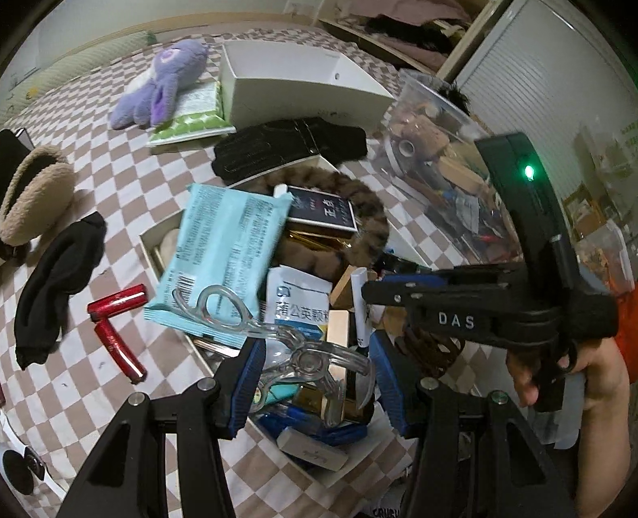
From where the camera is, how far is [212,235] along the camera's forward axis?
192mm

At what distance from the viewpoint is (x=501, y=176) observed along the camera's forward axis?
0.277 ft

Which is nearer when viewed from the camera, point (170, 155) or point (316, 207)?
point (316, 207)

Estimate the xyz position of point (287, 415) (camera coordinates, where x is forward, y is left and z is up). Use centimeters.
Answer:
(19.0, 2.8, -14.1)

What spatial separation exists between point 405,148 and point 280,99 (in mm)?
224

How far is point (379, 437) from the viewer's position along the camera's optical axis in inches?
7.52

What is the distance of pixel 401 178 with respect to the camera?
426 millimetres

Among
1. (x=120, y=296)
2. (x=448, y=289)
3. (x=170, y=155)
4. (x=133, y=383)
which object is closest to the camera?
(x=448, y=289)

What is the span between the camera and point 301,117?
15.15 inches

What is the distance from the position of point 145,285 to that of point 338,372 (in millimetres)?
226

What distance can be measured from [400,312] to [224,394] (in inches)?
8.85

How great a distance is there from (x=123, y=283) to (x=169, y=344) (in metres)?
0.095

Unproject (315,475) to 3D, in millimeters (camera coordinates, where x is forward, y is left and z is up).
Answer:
(164, 3, -200)

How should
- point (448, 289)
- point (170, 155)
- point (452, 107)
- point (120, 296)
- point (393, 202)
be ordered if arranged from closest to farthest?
point (448, 289), point (120, 296), point (452, 107), point (170, 155), point (393, 202)

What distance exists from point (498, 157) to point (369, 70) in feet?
3.161

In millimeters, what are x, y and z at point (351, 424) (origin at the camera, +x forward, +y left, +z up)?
(203, -32, -161)

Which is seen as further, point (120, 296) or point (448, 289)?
point (120, 296)

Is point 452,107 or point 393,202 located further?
point 393,202

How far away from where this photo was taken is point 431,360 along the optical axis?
209 mm

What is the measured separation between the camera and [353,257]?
0.759 ft

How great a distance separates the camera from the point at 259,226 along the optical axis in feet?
0.693

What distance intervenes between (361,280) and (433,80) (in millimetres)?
489

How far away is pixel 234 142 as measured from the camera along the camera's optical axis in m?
0.341
